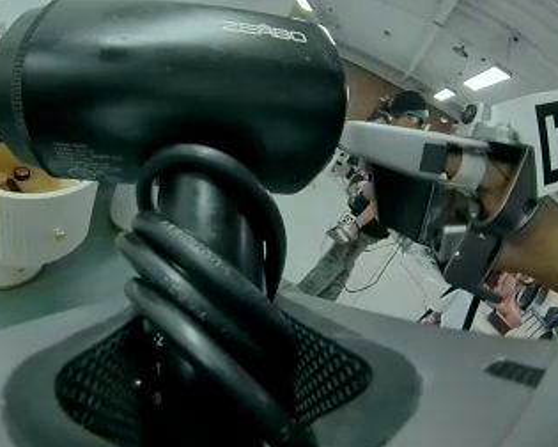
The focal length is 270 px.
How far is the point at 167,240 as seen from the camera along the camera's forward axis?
3.16 inches

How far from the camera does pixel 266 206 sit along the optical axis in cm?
9.9

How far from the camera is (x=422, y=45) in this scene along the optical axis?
3.31 metres

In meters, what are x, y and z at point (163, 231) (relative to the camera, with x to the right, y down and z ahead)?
(-0.036, 0.003, 0.081)

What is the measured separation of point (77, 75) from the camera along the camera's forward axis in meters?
0.07

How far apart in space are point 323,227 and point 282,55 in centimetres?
309.6

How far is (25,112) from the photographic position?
6.7 centimetres

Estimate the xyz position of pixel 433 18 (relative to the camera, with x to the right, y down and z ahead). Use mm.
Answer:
(1749, -1989, 2235)

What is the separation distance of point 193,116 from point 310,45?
56 millimetres

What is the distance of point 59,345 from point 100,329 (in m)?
0.01

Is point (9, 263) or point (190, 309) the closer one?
point (190, 309)

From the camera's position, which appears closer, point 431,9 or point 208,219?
point 208,219

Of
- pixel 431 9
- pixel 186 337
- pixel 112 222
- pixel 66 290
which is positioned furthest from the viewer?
pixel 431 9

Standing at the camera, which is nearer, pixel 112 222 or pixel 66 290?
pixel 66 290

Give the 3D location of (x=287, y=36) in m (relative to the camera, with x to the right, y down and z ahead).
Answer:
(0.007, -0.072, 0.090)

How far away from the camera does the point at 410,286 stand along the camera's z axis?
308.4cm

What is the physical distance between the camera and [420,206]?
212 mm

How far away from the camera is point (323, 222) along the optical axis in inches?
127.66

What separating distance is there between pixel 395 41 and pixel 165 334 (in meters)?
4.97

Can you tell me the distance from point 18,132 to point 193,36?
0.08 metres

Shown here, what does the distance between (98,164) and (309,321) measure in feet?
0.32

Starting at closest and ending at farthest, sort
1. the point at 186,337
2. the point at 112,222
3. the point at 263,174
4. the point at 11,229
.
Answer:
the point at 186,337
the point at 263,174
the point at 11,229
the point at 112,222

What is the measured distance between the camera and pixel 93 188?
518 mm
